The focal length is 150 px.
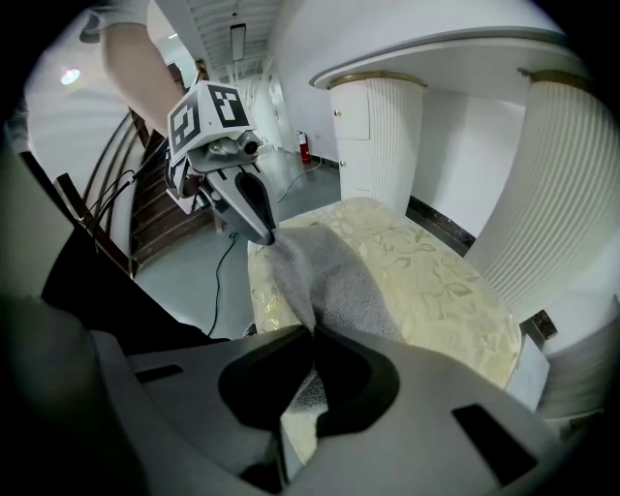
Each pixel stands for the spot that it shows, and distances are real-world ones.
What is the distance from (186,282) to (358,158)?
1.264m

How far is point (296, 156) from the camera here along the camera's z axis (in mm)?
2586

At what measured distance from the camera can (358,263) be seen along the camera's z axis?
0.143 meters

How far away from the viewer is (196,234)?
3.839 feet

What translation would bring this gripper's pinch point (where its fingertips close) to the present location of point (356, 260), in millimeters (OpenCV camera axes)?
(52, -44, 39)

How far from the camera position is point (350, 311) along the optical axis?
11.7 centimetres

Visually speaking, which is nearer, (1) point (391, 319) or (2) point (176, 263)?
(1) point (391, 319)

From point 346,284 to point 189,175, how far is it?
212 mm

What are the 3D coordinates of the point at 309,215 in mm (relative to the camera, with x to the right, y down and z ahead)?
(-5, -59, 236)

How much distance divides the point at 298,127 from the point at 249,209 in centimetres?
274.9

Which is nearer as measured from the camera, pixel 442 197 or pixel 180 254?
pixel 442 197

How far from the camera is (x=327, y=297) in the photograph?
12.6 cm

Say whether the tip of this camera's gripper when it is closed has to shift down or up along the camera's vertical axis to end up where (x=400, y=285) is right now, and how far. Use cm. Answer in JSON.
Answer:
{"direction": "up", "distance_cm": 2.1}

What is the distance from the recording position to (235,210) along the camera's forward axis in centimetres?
14.3

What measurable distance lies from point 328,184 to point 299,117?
1507 mm

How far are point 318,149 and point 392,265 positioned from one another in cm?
220.3

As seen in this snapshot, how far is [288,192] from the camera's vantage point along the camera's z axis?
57.82 inches

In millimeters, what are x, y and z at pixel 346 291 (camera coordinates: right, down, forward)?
(30, 36, 128)

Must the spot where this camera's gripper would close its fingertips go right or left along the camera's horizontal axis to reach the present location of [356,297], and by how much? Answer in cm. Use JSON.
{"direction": "right", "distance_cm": 4.5}

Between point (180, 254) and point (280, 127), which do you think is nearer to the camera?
point (180, 254)

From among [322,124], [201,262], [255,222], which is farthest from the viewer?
[322,124]

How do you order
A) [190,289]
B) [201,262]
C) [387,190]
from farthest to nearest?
[201,262] > [190,289] > [387,190]

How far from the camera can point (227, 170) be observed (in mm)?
139

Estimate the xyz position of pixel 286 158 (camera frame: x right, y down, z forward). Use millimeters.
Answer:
(-531, -1875, 2640)

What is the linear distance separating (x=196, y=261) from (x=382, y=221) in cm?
123.1

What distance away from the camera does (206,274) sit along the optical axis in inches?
32.55

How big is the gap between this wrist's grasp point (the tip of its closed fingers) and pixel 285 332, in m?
0.019
